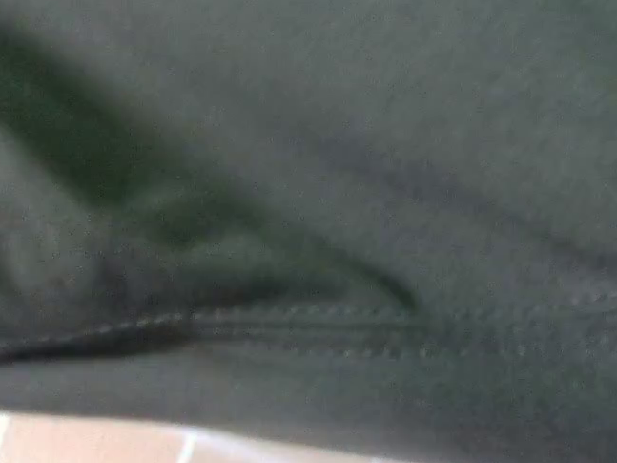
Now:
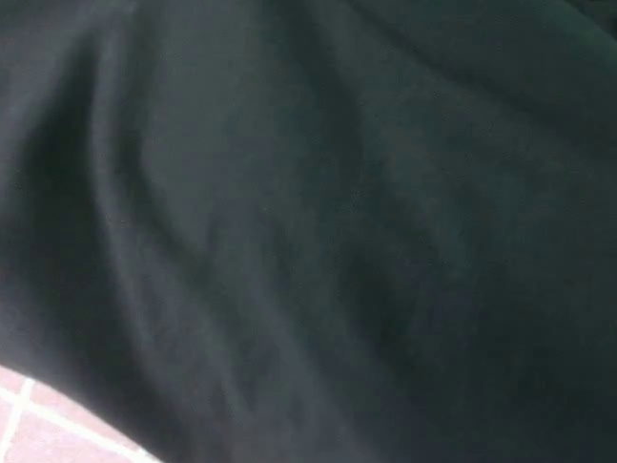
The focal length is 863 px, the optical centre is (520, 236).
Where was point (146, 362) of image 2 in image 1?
out of view
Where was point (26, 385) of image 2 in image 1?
out of view
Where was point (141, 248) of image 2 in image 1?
out of view
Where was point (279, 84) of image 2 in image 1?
out of view
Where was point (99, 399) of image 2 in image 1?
out of view
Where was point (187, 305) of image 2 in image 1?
out of view
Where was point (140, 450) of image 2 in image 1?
out of view
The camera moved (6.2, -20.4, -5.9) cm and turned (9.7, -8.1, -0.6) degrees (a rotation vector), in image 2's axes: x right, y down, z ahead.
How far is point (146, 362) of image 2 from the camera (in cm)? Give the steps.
Match in image 1: out of view, so can't triangulate
Depth ≈ 29.5 cm
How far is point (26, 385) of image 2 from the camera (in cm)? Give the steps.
Match in image 1: out of view, so can't triangulate
Depth ≈ 30.4 cm
